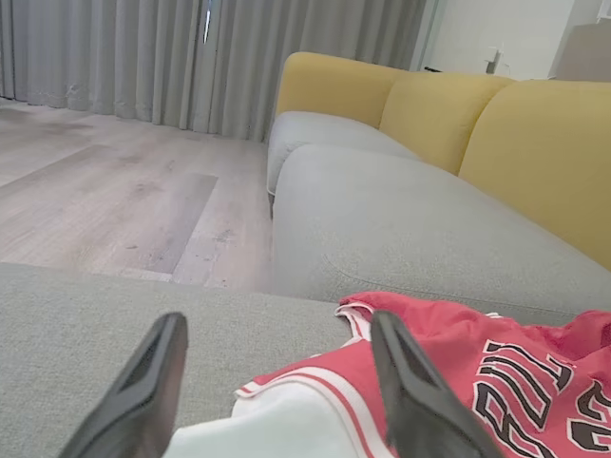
Between pixel x=315, y=104 and pixel x=414, y=215, what's the distance?
Options: 1.161 m | 0.650 m | 2.075 m | 3.708 m
2.075 m
How far apart, point to point, are pixel x=544, y=169 and pixel x=8, y=197?
Options: 2.531 m | 3.914 m | 1.637 m
1.637 m
What margin of depth does pixel x=544, y=169 have over pixel x=370, y=285?
Options: 0.338 m | 0.583 m | 1.007 m | 1.740 m
0.583 m
